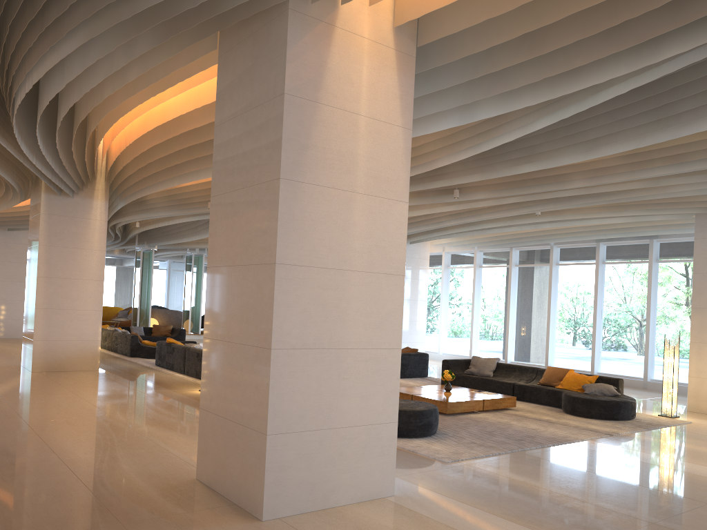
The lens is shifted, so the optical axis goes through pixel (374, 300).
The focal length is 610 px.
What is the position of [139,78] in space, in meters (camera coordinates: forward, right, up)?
(6.73, -2.58, 2.44)

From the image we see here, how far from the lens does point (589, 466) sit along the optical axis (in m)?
6.59

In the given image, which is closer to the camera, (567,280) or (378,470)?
(378,470)

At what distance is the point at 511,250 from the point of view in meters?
17.5

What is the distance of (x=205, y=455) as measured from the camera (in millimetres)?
5279

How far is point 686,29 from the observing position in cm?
431

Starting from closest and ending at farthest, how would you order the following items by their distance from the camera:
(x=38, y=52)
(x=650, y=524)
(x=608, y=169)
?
(x=650, y=524)
(x=38, y=52)
(x=608, y=169)

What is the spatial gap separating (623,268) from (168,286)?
22.8 metres

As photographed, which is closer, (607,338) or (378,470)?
(378,470)

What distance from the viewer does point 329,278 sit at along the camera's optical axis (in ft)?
15.6

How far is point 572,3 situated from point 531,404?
7.78 m

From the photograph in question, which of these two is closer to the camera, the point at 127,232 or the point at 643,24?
the point at 643,24

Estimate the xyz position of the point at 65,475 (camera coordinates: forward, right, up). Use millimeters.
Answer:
(5331, -2694, -1523)

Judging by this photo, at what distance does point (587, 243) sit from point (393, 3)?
11.9 metres

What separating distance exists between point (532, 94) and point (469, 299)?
44.9ft

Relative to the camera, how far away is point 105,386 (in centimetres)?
1065

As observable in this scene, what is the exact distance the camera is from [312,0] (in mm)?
4565

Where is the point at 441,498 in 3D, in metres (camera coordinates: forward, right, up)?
(5.19, 0.57, -1.68)

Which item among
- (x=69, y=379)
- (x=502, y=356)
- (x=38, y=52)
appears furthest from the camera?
(x=502, y=356)

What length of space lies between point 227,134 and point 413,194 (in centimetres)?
602

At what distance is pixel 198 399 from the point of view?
9.67 m

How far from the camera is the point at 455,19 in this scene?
493 centimetres

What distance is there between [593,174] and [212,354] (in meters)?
6.00
